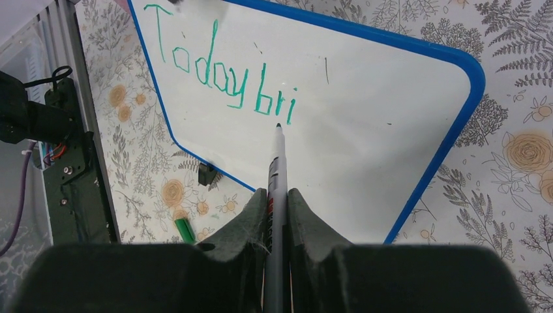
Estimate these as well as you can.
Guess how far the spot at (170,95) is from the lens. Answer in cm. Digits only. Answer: 31.9
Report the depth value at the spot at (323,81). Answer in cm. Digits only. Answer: 19.1
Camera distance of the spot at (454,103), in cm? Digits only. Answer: 15.2
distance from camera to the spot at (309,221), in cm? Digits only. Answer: 9.8
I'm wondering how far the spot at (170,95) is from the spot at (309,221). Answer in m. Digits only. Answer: 0.275
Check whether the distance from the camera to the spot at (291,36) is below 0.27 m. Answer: Yes.
